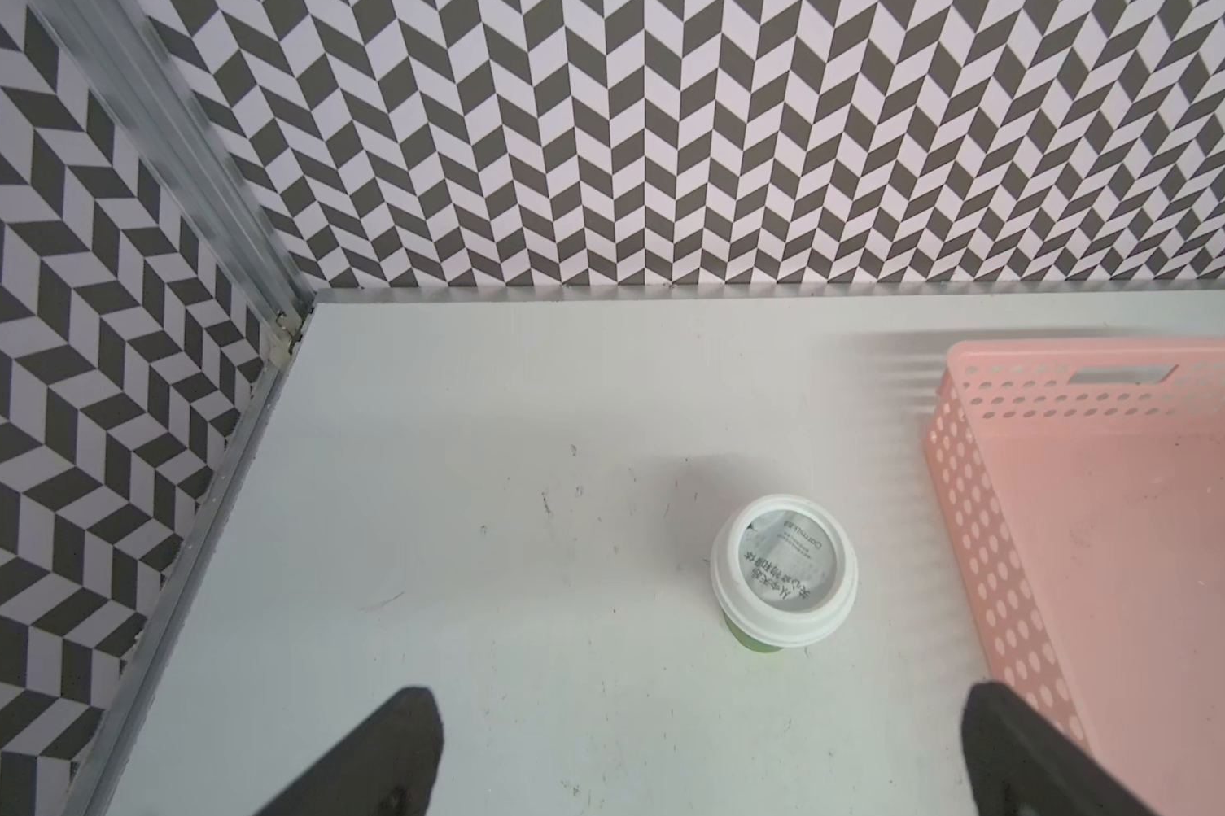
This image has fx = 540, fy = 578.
Give the depth of the pink perforated basket at (x=1173, y=493) relative to the camera.
0.395 m
Before I do anything, I need to know how wide the yogurt tub at (x=782, y=561) is.
0.071 m
From this vantage point, how far off is the yogurt tub at (x=782, y=561)?
0.279 m
